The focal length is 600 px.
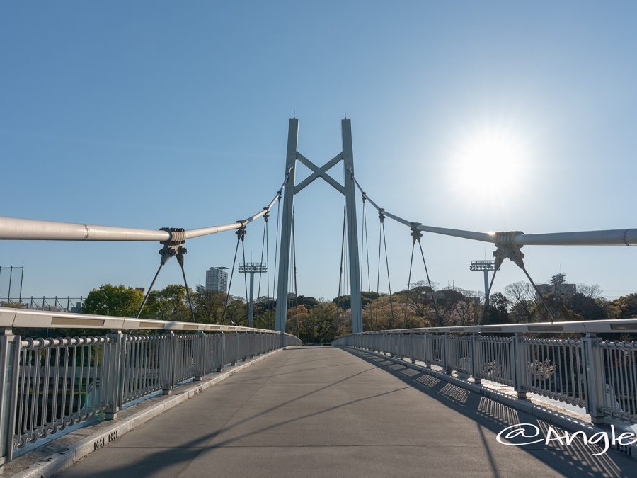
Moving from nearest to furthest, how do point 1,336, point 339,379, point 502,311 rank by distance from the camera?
1. point 1,336
2. point 339,379
3. point 502,311

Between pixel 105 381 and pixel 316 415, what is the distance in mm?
2162

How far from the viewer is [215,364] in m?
10.8

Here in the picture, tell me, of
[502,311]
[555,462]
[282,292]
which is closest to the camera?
[555,462]

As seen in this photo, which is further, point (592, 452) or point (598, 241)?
point (598, 241)

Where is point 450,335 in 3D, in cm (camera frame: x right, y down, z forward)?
(228, 167, 1040)

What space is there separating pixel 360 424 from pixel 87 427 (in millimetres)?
2415

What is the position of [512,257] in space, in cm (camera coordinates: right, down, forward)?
(326, 31, 1009)

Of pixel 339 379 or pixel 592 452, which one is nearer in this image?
pixel 592 452

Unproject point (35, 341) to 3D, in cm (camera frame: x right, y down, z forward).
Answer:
(-183, 66, 388)

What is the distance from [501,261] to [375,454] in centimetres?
653

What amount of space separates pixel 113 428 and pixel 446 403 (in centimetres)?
395

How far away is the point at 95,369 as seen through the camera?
16.6 ft

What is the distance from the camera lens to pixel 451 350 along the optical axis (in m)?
10.2

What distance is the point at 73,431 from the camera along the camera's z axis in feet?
15.3

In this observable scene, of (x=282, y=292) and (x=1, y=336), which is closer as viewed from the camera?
(x=1, y=336)

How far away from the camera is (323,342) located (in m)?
72.1

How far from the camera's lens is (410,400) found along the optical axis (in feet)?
24.9

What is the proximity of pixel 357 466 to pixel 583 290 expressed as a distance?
2068 inches

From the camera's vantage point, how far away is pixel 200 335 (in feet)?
30.7

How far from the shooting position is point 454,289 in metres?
71.9

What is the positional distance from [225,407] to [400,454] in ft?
9.80

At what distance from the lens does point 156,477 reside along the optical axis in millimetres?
3730
